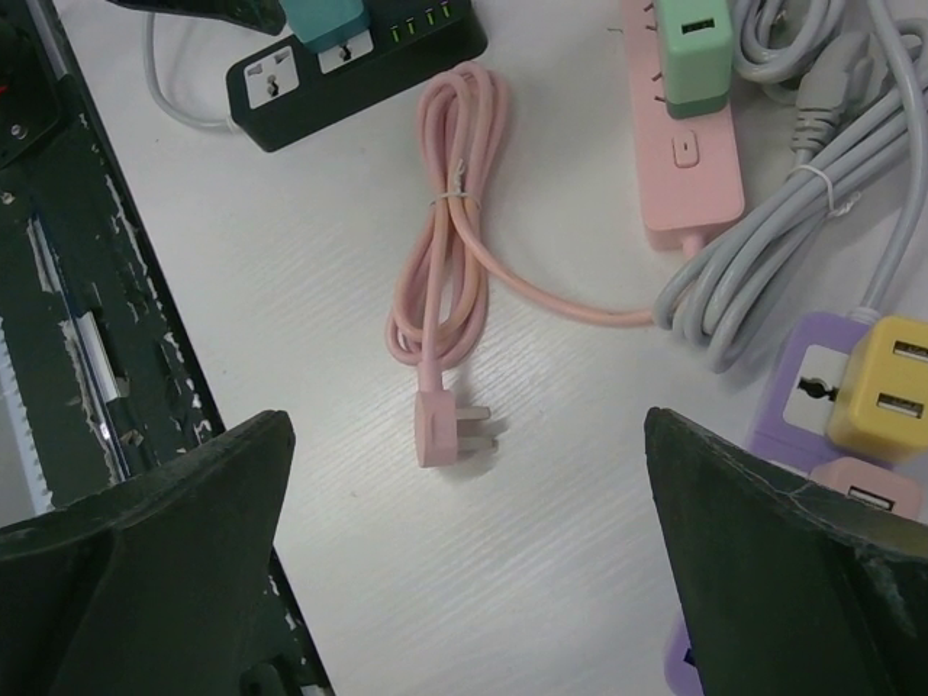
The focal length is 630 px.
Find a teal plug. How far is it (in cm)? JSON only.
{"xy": [693, 29], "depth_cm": 25.2}
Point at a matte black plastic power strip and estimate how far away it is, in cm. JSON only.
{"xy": [296, 90], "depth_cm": 36.5}
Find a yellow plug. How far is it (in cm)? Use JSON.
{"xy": [906, 358], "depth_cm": 19.6}
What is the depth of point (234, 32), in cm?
44.1
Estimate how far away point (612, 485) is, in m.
0.284
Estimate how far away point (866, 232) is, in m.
0.280
